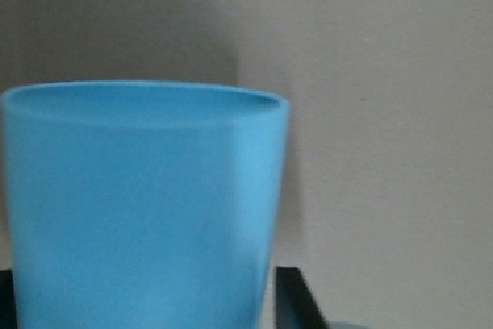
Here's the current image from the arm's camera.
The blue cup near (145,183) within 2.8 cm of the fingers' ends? No.
